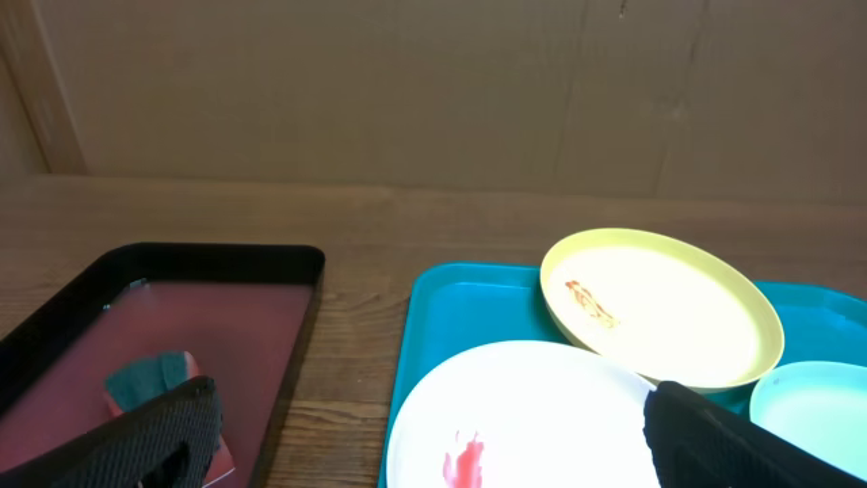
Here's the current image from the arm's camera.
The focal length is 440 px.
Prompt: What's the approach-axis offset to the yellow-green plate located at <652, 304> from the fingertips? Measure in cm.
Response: 25.5 centimetres.

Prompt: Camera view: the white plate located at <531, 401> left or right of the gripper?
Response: Right.

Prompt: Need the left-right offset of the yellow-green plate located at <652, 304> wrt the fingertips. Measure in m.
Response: 0.192 metres to the right.

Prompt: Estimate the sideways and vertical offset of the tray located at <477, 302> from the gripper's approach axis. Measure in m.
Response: 0.038 metres to the right; 0.147 metres down.

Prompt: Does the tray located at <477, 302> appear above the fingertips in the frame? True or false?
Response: True.

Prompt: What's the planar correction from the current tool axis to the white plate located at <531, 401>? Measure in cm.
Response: 6.5 centimetres to the right; 15.0 centimetres down.

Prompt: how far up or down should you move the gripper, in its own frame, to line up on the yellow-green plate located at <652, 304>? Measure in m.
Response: 0.145 metres down.

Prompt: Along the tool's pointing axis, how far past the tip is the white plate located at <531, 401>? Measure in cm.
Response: 14.6 centimetres.

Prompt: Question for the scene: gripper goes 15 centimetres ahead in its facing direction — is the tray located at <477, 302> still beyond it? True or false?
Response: True.

